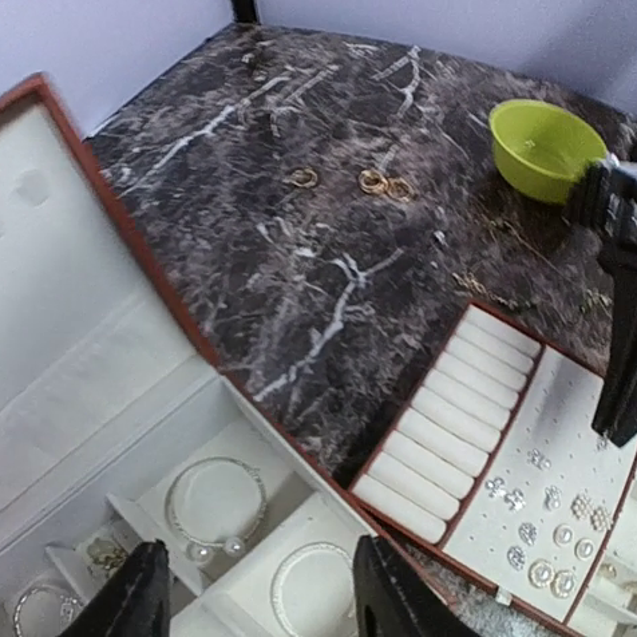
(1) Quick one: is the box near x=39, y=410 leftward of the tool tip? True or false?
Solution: true
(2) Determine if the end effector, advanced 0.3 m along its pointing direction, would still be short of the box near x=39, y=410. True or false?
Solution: false
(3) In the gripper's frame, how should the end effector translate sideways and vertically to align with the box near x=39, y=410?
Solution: left: 0.109 m / down: 0.040 m
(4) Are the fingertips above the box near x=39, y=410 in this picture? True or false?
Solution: false
